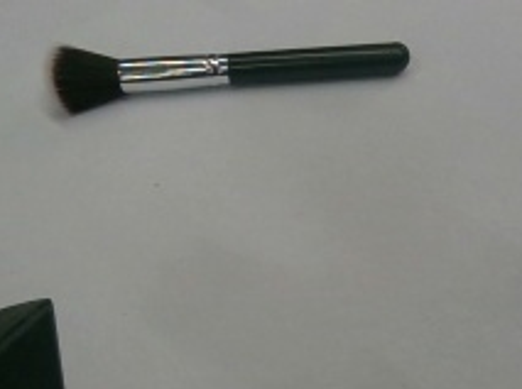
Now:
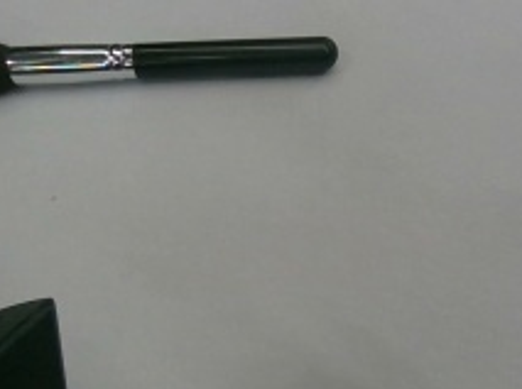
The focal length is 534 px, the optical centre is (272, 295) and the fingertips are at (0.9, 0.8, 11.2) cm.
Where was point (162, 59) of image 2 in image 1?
[254, 66]
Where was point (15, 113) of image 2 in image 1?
[120, 118]
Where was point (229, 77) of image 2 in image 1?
[310, 81]
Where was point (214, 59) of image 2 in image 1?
[298, 65]
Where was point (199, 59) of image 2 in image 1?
[285, 65]
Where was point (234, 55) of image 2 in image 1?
[316, 60]
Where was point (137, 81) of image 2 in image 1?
[229, 87]
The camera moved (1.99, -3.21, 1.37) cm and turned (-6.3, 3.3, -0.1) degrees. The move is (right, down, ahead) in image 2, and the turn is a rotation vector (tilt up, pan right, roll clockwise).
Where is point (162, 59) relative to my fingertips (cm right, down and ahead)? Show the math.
Match in image 1: (254, 66)
Lens distortion: small
Without the rotation = (254, 66) rotated by (6.3, -3.3, 0.1) degrees = (222, -8)
Disparity in y = -8 − 59 = -67 px
Pixels from centre = -8 − 295 = -303 px
Depth = (focal length × move down − pixels from centre × move ahead) ÷ disparity = (534 × (-3.21) − (-303) × 1.37) ÷ (-67) = (-1714.14 − (-415.11)) ÷ (-67) = -1299.03 ÷ (-67) = 19.4 cm
Right of the camera = (x − centre x) × depth ÷ focal length = (162 − 272) × 19.4 ÷ 534 = -4.0 cm
Down from the camera = (y − centre y) × depth ÷ focal length = (59 − 295) × 19.4 ÷ 534 = -8.6 cm
From the fingertips = (right, down, depth) − fingertips = (-4.0, -8.6, 19.4) − (0.9, 0.8, 11.2) = (-4.9, -9.4, 8.2) cm
Would the fingertips close on that exact spot? no
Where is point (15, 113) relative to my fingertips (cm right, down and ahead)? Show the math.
Match in image 1: (120, 118)
Lens distortion: small
Without the rotation = (120, 118) rotated by (6.3, -3.3, 0.1) degrees = (79, 46)
Disparity in y = 46 − 113 = -67 px
Pixels from centre = 46 − 295 = -249 px
Depth = (focal length × move down − pixels from centre × move ahead) ÷ disparity = (534 × (-3.21) − (-249) × 1.37) ÷ (-67) = (-1714.14 − (-341.13)) ÷ (-67) = -1373.01 ÷ (-67) = 20.5 cm
Right of the camera = (x − centre x) × depth ÷ focal length = (15 − 272) × 20.5 ÷ 534 = -9.9 cm
Down from the camera = (y − centre y) × depth ÷ focal length = (113 − 295) × 20.5 ÷ 534 = -7.0 cm
From the fingertips = (right, down, depth) − fingertips = (-9.9, -7.0, 20.5) − (0.9, 0.8, 11.2) = (-10.8, -7.8, 9.3) cm
Would the fingertips close on that exact spot? no
